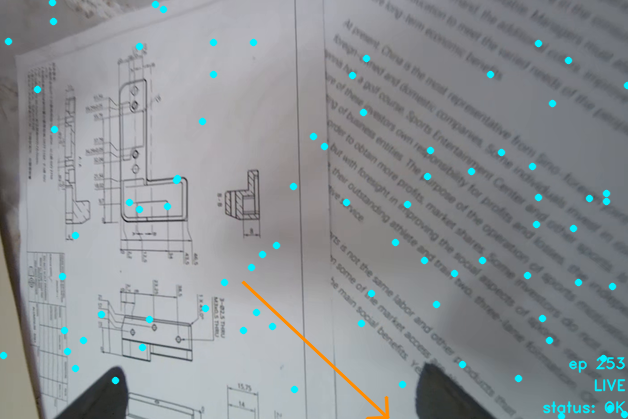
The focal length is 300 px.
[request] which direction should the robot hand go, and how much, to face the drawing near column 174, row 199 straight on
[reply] left 4.8cm, up 2.3cm
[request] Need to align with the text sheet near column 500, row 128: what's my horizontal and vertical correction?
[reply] right 7.8cm, up 6.4cm
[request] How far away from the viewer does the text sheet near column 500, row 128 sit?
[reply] 10.2cm
